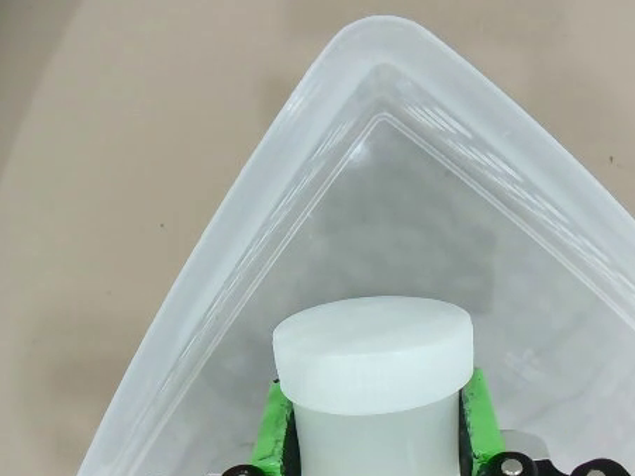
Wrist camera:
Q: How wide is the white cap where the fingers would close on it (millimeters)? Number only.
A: 47
